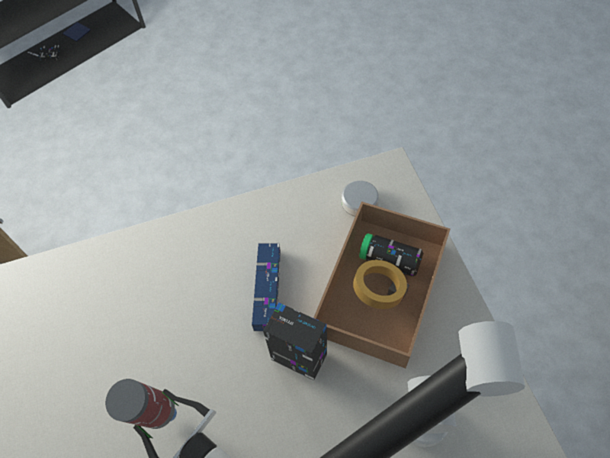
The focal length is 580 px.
| measured distance the spot at pixel [467, 240] to the can seen at [358, 195] | 3 ft |
| spatial distance the bottle seen at [139, 404] to the box seen at [296, 340] | 1 ft |
| farther from camera (the can seen at [358, 195] vs the bottle seen at [139, 404]) | the can |
| range the spot at pixel [49, 108] to the spot at pixel [261, 295] | 6 ft |
| the spot at pixel [357, 278] z-depth | 4 ft |
| depth of the box seen at [296, 340] | 3 ft |
